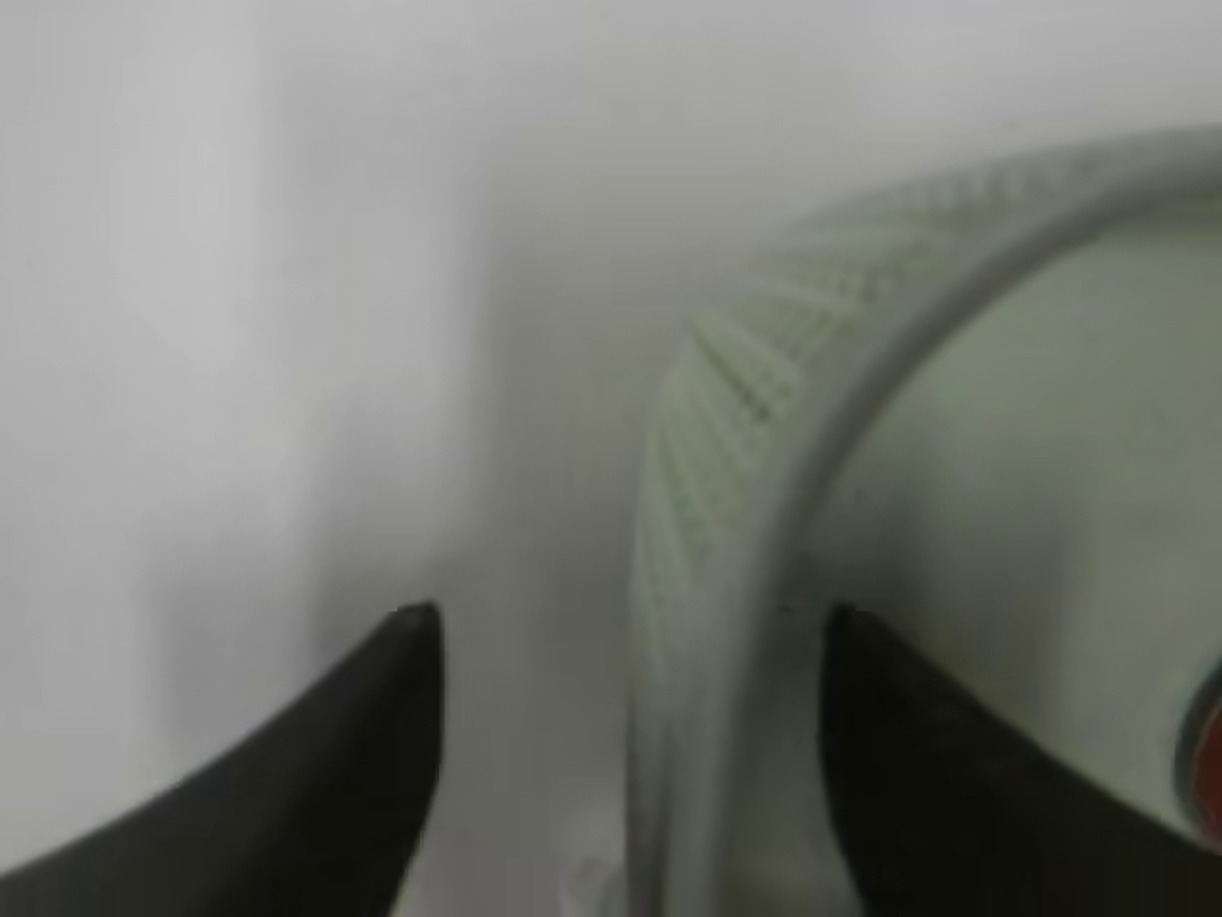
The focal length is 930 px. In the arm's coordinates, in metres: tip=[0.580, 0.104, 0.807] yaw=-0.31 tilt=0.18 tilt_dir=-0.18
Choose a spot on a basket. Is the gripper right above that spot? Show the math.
Basket: pixel (764, 383)
Spot straight below the gripper: (594, 564)
Offset right in the picture: about 0.023 m
Offset up in the picture: about 0.032 m
Picture right, in the arm's axes = (cos(yaw), sin(yaw)) = (cos(-0.31), sin(-0.31)) = (0.952, -0.305)
Picture up, in the arm's axes = (-sin(yaw), cos(yaw)) = (0.305, 0.952)
Move = offset right * picture right + offset up * picture up = 0.023 * (0.952, -0.305) + 0.032 * (0.305, 0.952) = (0.032, 0.023) m
New position = tip + move = (0.580, 0.104) + (0.032, 0.023) = (0.612, 0.127) m
Length of the move = sqrt(0.032^2 + 0.023^2) = 0.039 m
Lined up (within 0.02 m)? 0.039 >= 0.02, so no
